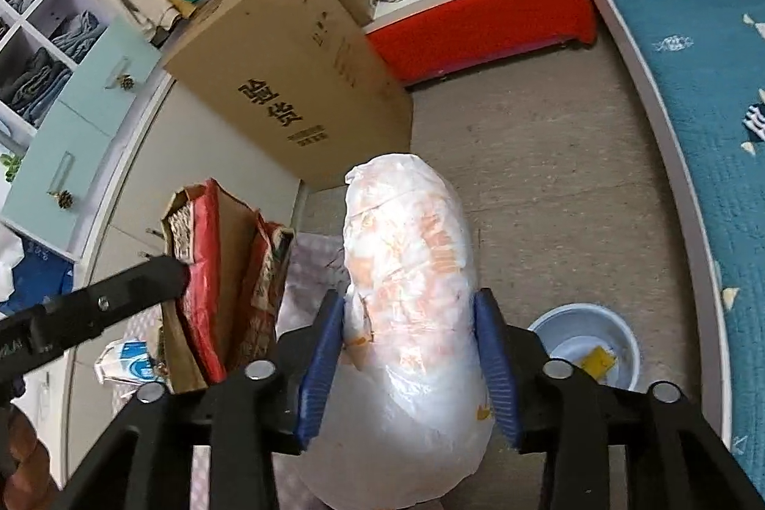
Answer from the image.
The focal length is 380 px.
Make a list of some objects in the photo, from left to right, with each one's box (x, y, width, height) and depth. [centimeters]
blue white package: [95, 340, 63, 44]; 44.9 cm
cardboard box: [154, 178, 140, 214]; 15.2 cm
blue plastic basin: [529, 303, 111, 88]; 75.5 cm
yellow sponge: [578, 346, 39, 35]; 70.1 cm

